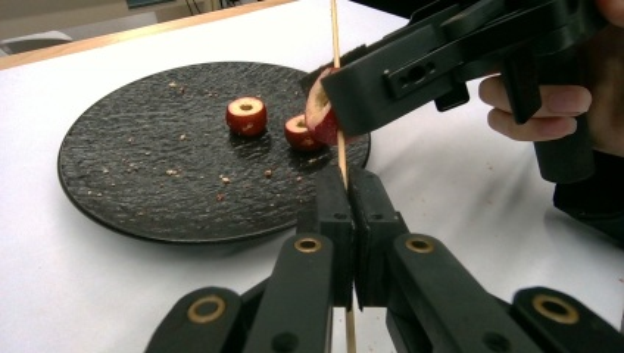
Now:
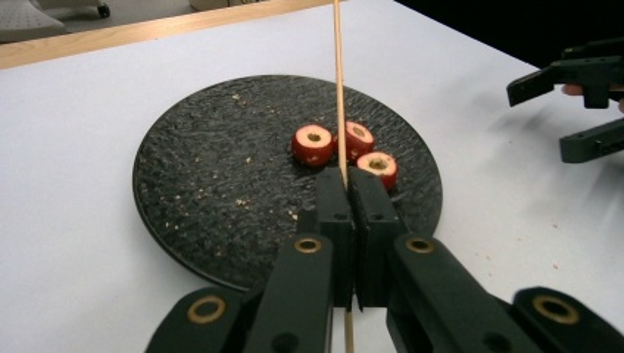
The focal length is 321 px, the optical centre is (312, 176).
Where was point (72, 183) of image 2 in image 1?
[2, 173]
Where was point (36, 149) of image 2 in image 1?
out of view
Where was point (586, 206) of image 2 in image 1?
[521, 149]
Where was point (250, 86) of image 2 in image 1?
[188, 73]
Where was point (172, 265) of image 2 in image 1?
[101, 235]
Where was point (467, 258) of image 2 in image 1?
[402, 202]
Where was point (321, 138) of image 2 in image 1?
[253, 107]
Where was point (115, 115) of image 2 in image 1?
[54, 113]
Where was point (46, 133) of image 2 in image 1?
out of view
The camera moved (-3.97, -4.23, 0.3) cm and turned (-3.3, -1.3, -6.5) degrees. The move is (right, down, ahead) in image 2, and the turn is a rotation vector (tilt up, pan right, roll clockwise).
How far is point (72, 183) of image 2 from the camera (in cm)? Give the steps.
Same point in image 1: (2, 173)
Lens distortion: small
Corrected for the turn = (2, 173) rotated by (3.3, 1.3, 6.5) degrees = (18, 121)
Disparity in y = 121 - 183 = -62 px
Pixels from centre = 121 - 176 = -55 px
Depth = (focal length * move down - pixels from centre * move ahead) / disparity = (321 * (-4.23) - (-55) * 0.3) / (-62) = (-1357.83 - (-16.5)) / (-62) = -1341.33 / (-62) = 21.6 cm
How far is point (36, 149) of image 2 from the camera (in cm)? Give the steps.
Same point in image 1: out of view, so can't triangulate
Estimated depth: about 22.9 cm
